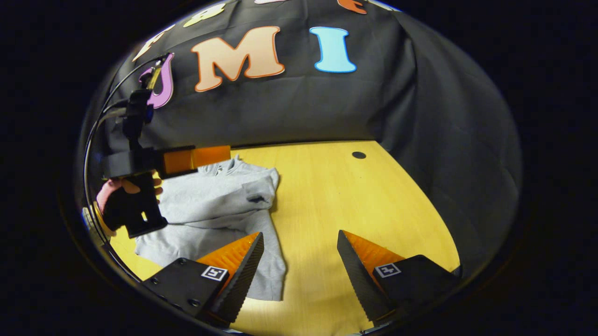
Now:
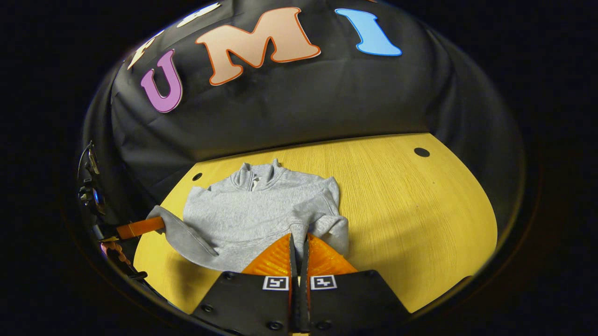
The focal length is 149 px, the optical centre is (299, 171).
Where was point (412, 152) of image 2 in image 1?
[349, 155]
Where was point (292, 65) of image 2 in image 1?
[260, 80]
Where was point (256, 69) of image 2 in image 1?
[231, 82]
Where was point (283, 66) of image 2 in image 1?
[253, 80]
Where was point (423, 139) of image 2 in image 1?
[365, 145]
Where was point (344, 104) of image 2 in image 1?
[297, 114]
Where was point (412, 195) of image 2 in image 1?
[338, 185]
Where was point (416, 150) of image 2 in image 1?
[353, 153]
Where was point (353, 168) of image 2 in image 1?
[294, 164]
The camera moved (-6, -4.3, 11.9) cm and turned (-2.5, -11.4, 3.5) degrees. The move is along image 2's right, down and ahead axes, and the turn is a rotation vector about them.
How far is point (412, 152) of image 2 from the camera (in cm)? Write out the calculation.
In image 1: (349, 155)
Lens distortion: too large to triangulate
Depth by eye ~ 36.3 cm
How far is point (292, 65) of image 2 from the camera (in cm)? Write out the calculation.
In image 1: (260, 80)
Lens distortion: too large to triangulate
Depth by eye ~ 34.3 cm
